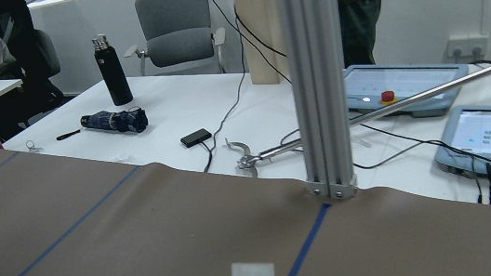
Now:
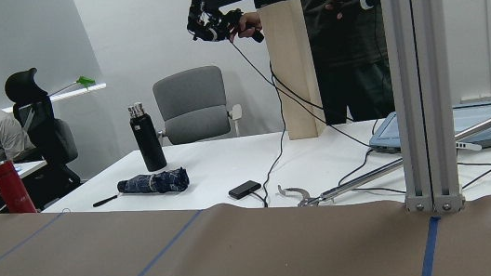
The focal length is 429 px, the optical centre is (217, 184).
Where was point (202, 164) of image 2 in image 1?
[164, 103]
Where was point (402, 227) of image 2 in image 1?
[298, 209]
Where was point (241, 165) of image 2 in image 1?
[199, 110]
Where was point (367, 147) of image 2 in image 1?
hidden
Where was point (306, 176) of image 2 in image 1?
[255, 129]
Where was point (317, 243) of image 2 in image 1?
[225, 215]
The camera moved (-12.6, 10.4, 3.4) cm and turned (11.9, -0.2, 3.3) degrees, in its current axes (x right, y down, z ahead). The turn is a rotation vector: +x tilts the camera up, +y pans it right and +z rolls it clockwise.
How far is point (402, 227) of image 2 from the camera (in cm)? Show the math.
In image 1: (298, 209)
Lens distortion: small
With the camera's turn undone = (298, 209) rotated by (-11.9, 0.2, -3.3) degrees = (306, 296)
Disparity in x = 306 - 402 = -96 px
Pixels from centre = 306 - 217 = 89 px
Depth = (focal length * move right - pixels from centre * move ahead) / disparity = (429 * (-12.6) - 89 * 3.4) / (-96) = (-5405.4 - 302.6) / (-96) = -5708 / (-96) = 59.5 cm
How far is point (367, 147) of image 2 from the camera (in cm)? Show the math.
In image 1: hidden, so can't triangulate
Depth by eye ~ 114.6 cm
